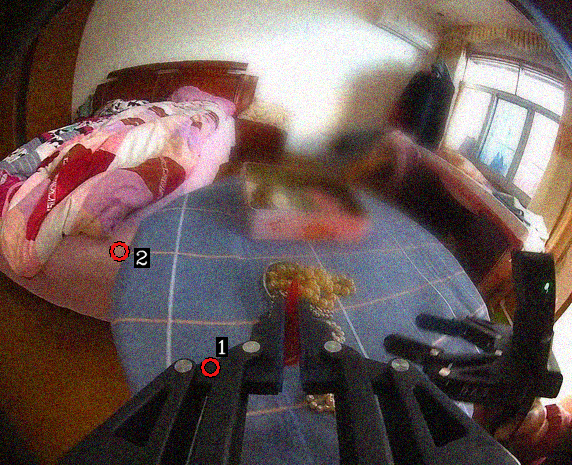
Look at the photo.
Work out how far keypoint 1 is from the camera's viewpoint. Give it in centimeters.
About 6.4 centimetres
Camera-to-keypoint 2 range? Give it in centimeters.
About 41.1 centimetres
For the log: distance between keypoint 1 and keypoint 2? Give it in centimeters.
About 51.2 centimetres
